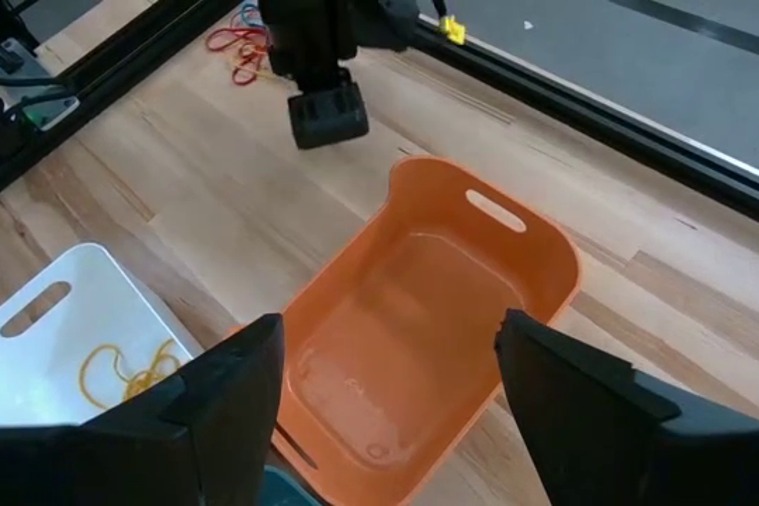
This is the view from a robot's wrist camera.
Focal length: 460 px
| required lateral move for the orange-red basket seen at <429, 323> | right |
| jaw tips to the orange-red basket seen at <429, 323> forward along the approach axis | 208 mm |
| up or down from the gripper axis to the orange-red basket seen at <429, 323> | down |
